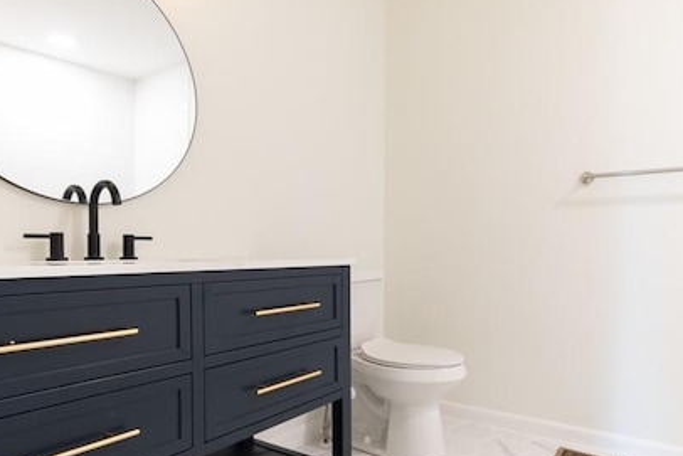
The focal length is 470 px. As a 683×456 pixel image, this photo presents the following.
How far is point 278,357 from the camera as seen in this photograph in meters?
1.32

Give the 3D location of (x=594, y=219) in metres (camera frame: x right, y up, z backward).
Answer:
(1.08, 0.03, -1.90)

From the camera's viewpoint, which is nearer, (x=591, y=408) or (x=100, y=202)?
(x=100, y=202)

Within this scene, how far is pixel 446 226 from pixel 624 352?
3.24 feet

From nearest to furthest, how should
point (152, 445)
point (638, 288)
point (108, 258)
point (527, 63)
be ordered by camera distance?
point (152, 445), point (108, 258), point (638, 288), point (527, 63)

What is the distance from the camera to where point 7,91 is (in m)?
1.32

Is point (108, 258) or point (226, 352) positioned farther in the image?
point (108, 258)

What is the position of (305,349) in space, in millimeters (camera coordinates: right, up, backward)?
(-101, -361, -1398)

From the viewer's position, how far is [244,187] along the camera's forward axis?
1856mm

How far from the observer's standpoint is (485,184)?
2.24m

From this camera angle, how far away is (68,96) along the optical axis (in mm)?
1437

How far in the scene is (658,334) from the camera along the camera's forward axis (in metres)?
1.73

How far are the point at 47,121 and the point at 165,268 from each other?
619 mm

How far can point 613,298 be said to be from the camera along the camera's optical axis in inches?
72.3

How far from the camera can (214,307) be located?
46.3 inches

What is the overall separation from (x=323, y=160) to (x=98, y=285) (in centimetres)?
136

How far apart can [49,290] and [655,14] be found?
220cm

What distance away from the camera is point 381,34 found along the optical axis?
8.57ft

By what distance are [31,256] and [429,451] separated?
58.1 inches

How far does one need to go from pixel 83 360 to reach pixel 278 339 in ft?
1.60

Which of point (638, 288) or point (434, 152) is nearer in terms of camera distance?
point (638, 288)

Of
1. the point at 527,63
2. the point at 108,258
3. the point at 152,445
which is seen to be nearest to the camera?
the point at 152,445

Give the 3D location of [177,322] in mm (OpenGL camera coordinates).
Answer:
(-362, -216, -1102)
